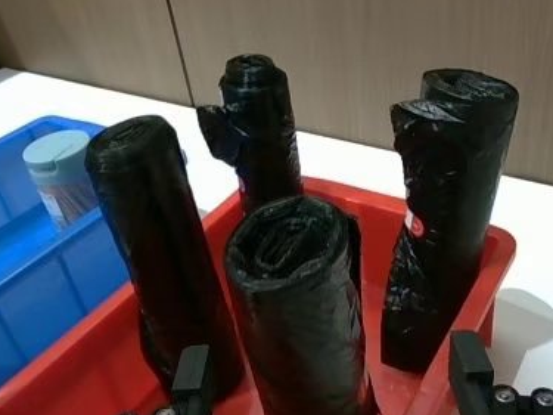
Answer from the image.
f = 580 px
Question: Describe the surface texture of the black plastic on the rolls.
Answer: Shiny and wrinkled

Question: So how far away from us is the black tube at pixel (x=301, y=328) in this picture? [mm] Use a full sentence.
Answer: From the look of it, the black tube at pixel (x=301, y=328) is 182mm from the camera.

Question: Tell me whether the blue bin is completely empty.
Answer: No, there is a container with a pale lid in it.

Question: which of pixel (x=497, y=211) and pixel (x=109, y=358) does the camera see from farther away
Use a full sentence.
Answer: Comparing pixel (x=109, y=358) and pixel (x=497, y=211), the more distant object is pixel (x=497, y=211).

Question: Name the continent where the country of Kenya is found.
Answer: Africa

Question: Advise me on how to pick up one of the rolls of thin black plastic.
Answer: Grip it gently around the rolled body so that the thin plastic doesn't tear or unwind.

